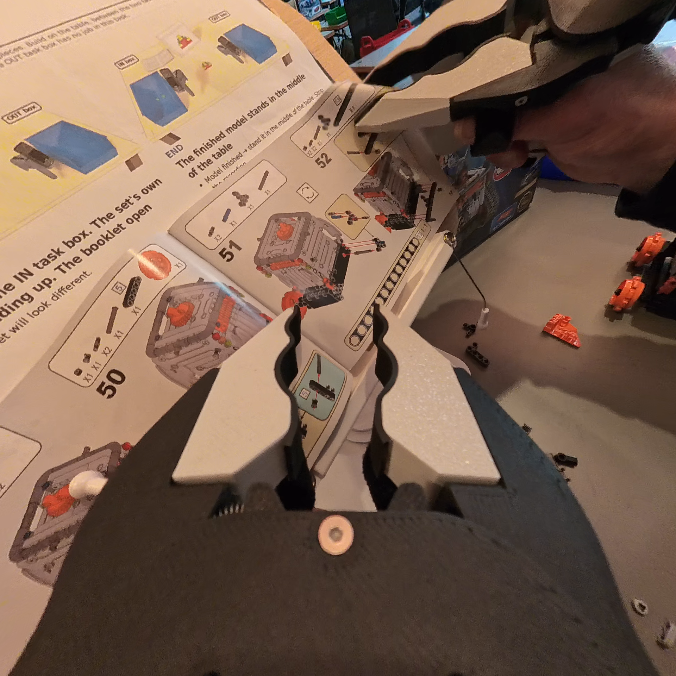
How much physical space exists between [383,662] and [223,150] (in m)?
0.213

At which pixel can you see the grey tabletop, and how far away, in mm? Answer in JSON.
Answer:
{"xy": [548, 402], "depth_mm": 294}

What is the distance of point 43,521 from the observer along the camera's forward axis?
0.110 m

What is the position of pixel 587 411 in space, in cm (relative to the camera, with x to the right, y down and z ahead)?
(24.7, 7.3, 28.0)

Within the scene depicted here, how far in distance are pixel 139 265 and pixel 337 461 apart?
0.261 m

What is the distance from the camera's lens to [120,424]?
0.121 metres

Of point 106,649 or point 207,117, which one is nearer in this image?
point 106,649

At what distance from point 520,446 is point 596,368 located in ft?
1.072

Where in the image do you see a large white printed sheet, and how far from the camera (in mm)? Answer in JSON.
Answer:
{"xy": [110, 91], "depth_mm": 148}

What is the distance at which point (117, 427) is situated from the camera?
0.396 ft

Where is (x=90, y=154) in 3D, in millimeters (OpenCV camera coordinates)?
(-121, -90, 139)

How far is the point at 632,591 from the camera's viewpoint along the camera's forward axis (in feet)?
0.685

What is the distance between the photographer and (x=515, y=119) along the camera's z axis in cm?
17.2

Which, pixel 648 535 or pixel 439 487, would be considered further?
pixel 648 535

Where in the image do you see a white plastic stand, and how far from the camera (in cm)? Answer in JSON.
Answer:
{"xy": [435, 270], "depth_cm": 19.8}

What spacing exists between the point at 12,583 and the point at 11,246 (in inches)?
5.19

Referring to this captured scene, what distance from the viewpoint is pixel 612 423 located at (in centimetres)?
27.0

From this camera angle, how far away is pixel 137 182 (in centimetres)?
14.5

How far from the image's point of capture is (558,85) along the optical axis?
5.70 inches

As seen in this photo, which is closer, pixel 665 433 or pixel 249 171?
pixel 249 171
